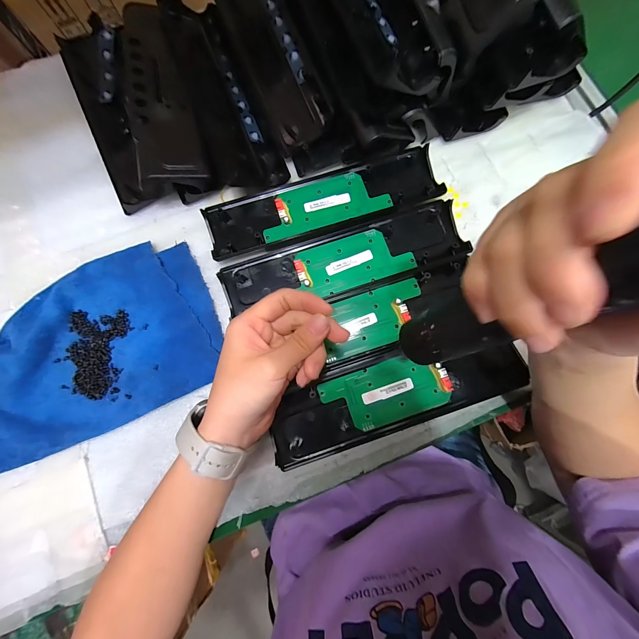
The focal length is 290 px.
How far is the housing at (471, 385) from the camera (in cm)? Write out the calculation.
Endpoints: (270, 434), (516, 348)
True size ~ 24.9 cm
Size in the image = sqrt((516 - 270)**2 + (434 - 348)**2) = 261 px
Distance = focal length * true size / size in the image = 290 * 24.9 / 261 = 27.7 cm
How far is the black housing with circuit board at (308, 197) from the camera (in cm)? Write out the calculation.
Endpoints: (210, 236), (432, 174)
True size ~ 24.6 cm
Size in the image = sqrt((432 - 210)**2 + (236 - 174)**2) = 230 px
Distance = focal length * true size / size in the image = 290 * 24.6 / 230 = 31.0 cm
